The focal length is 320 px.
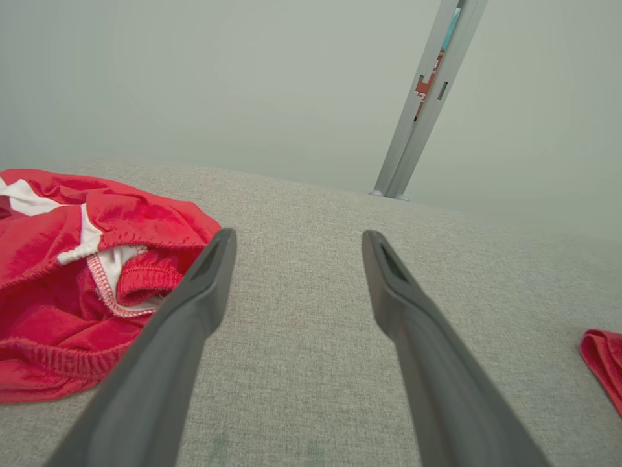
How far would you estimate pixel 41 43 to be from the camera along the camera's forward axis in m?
0.552

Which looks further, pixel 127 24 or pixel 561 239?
pixel 127 24

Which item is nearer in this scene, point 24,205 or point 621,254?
point 24,205

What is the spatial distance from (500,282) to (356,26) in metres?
0.500

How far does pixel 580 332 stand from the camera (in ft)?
0.934

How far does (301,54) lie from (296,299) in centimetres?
52.2

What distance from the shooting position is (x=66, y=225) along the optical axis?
7.33 inches

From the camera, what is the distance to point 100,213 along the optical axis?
0.194 meters

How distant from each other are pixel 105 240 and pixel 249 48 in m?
0.538

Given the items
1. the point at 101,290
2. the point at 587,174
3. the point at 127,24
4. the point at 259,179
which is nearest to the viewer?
the point at 101,290

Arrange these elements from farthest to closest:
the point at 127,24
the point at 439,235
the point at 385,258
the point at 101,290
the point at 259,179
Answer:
the point at 127,24 > the point at 259,179 > the point at 439,235 > the point at 101,290 > the point at 385,258

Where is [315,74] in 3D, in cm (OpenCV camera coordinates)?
(0.9, -31.1, 60.9)

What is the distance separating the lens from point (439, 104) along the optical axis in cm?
65.1

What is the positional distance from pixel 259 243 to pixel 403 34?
0.521m

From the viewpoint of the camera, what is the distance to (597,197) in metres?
0.780

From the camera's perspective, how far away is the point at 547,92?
0.639 meters

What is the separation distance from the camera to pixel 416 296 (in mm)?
79

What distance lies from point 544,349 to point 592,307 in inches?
4.46

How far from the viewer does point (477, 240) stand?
38.4cm

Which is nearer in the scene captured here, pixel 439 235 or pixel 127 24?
pixel 439 235

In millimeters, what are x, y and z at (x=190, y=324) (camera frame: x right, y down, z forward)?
(-28, 21, 72)

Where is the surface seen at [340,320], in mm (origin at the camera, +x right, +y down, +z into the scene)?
(21, 64, 235)

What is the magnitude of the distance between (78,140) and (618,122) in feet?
3.861
